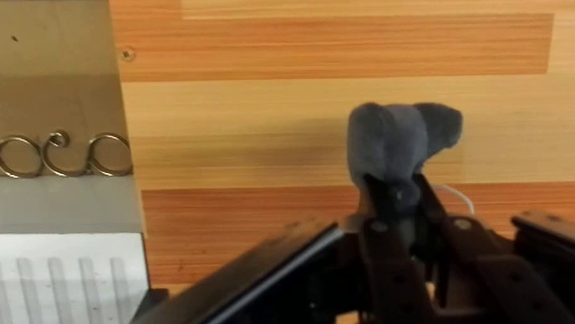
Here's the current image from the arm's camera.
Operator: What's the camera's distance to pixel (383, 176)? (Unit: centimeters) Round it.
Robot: Roughly 16 cm.
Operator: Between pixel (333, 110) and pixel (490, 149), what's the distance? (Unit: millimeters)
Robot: Roughly 92 mm.
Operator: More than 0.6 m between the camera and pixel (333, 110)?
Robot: No.
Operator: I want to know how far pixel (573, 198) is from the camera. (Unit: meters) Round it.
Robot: Roughly 0.26 m.
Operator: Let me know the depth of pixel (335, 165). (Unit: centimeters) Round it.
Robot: Roughly 27 cm.
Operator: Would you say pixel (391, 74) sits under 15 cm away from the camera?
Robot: No.
